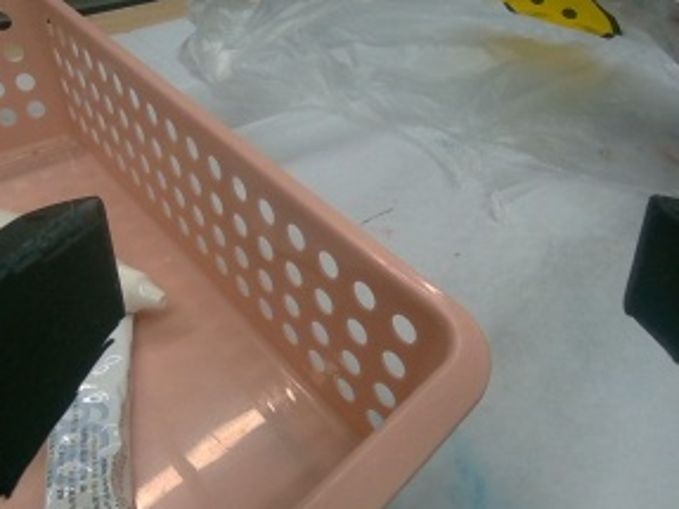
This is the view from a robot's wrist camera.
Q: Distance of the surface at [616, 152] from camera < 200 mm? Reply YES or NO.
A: NO.
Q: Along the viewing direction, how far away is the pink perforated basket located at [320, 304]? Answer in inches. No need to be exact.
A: Approx. 6 in.
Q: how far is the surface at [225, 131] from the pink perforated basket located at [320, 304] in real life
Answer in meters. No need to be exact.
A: Approx. 0.07 m.
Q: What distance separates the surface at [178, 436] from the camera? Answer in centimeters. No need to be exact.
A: Approx. 18 cm.
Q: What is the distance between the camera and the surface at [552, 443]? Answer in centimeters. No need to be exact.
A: Approx. 19 cm.
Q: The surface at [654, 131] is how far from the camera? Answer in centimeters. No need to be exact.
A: Approx. 35 cm.
